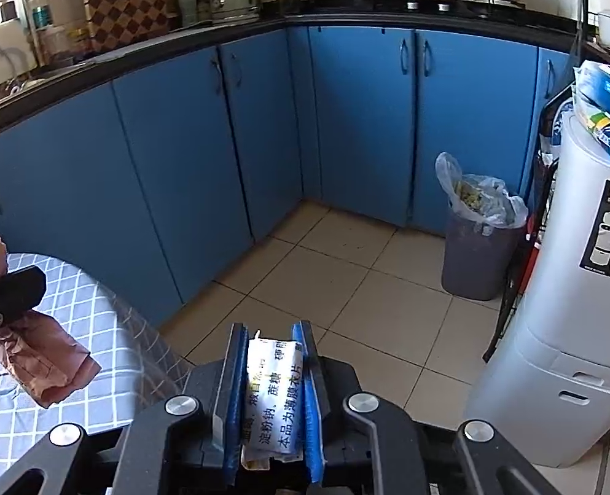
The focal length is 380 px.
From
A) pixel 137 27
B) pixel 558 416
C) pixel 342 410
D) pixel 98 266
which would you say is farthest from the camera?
pixel 137 27

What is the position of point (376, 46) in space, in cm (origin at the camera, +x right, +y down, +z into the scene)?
(23.8, -62.2, 105.0)

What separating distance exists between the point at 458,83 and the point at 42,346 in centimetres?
117.2

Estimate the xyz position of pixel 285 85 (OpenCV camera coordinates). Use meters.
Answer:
(-0.061, -0.572, 1.245)

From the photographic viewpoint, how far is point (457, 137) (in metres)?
1.10

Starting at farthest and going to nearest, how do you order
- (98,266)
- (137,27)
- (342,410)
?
(137,27), (98,266), (342,410)

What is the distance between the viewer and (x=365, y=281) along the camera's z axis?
1.24 meters

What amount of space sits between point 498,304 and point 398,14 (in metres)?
0.96

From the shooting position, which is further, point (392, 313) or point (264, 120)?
point (264, 120)

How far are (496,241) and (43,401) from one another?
1.06 metres

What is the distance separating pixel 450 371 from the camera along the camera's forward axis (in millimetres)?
939

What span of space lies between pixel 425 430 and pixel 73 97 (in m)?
0.83

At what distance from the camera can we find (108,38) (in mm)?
985

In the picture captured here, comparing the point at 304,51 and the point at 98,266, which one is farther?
the point at 304,51

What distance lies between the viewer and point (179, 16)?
1.32 metres

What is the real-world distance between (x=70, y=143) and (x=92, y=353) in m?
0.57

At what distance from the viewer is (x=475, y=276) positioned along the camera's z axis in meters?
1.07

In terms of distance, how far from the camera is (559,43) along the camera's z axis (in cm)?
75.7

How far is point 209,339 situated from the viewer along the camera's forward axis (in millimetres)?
1076

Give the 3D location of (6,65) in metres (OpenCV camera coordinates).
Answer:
(-0.866, -0.540, 0.755)

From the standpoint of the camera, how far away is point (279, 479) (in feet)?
1.42

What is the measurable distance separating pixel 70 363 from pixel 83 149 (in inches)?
28.99

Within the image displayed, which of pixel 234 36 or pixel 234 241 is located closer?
pixel 234 36
